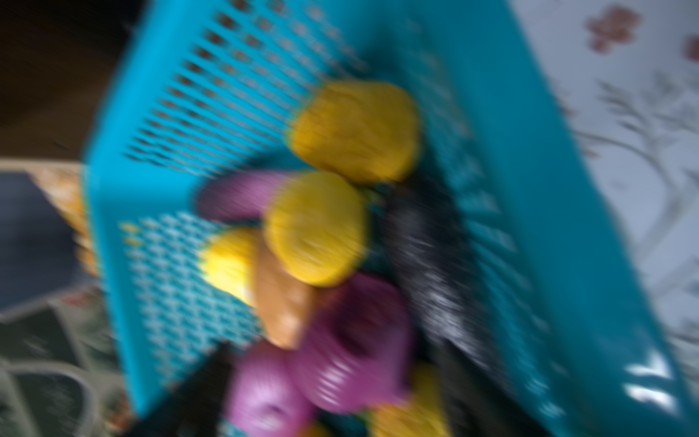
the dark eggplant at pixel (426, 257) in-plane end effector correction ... 4.6 cm right and 1.5 cm up
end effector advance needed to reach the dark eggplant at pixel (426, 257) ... 3.7 cm
